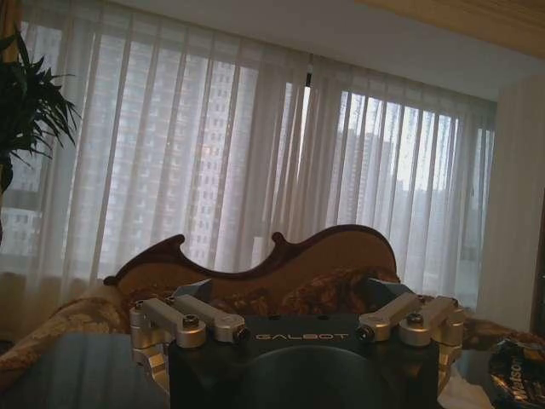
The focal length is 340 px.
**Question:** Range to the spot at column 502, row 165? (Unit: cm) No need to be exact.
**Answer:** Depth: 236 centimetres.

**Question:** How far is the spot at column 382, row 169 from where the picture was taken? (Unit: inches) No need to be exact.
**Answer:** About 110 inches from the camera.

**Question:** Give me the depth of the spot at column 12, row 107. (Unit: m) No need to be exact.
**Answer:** That's 1.48 metres.

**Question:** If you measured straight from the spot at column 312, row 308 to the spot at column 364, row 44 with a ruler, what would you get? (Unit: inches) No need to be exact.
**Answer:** 67 inches or so.

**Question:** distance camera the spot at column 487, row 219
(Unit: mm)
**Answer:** About 2415 millimetres from the camera.

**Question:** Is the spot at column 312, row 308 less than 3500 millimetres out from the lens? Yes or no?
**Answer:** Yes

